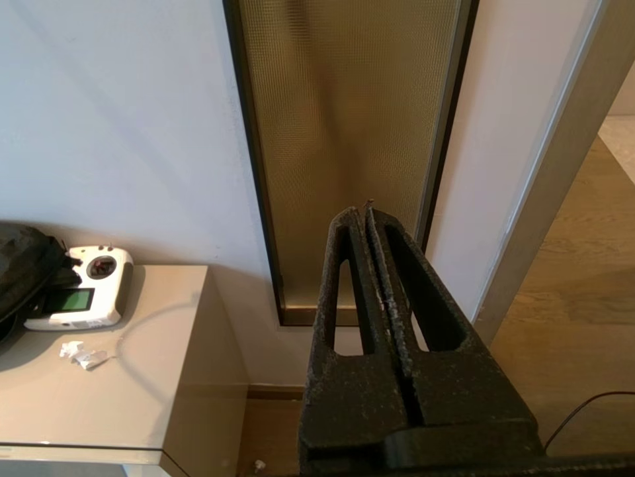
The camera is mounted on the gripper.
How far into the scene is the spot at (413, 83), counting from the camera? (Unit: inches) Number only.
22.4
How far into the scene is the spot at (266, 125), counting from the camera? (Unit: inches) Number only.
24.5
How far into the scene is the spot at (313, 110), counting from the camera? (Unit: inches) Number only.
23.7
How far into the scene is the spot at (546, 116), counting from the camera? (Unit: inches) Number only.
23.3
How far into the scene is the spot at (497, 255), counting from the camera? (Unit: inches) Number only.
31.9
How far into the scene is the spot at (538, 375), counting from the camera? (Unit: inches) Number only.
56.1
